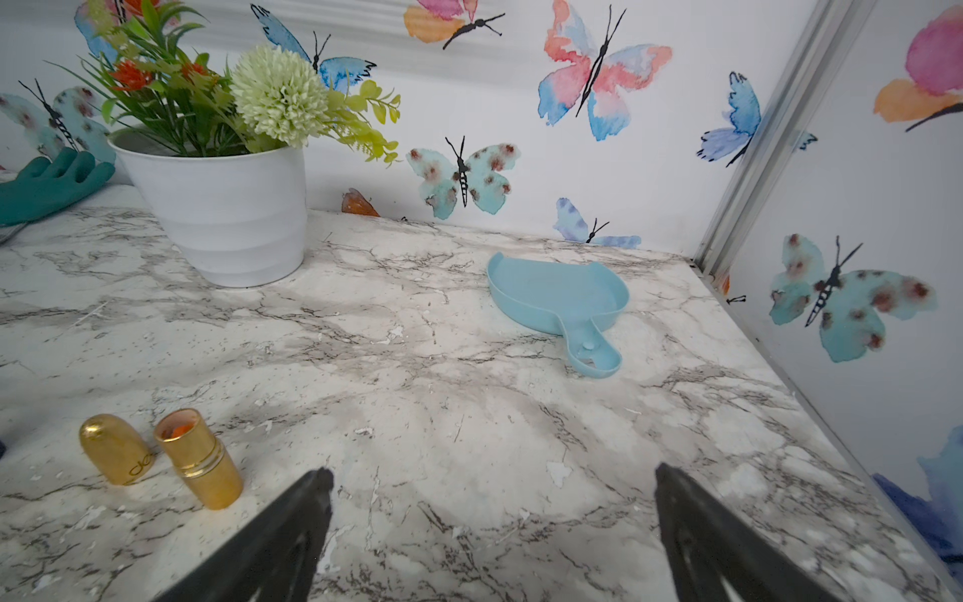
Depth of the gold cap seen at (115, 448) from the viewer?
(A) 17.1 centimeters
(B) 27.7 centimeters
(A) 17.1 centimeters
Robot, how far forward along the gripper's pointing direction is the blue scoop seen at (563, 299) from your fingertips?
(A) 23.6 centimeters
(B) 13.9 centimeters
(A) 23.6 centimeters
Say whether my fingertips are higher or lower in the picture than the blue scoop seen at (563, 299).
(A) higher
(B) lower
(B) lower
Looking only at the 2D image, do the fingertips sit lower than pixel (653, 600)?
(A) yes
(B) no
(B) no
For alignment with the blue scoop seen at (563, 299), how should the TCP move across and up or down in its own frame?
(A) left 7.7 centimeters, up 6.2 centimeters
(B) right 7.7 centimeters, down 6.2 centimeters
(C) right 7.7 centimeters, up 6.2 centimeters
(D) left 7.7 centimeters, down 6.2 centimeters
(B) right 7.7 centimeters, down 6.2 centimeters
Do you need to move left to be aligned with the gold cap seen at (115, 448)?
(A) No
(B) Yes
(B) Yes
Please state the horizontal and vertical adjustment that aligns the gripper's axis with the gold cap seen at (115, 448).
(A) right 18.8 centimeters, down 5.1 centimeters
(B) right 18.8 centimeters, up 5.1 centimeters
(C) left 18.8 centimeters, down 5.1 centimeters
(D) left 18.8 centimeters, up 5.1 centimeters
(C) left 18.8 centimeters, down 5.1 centimeters
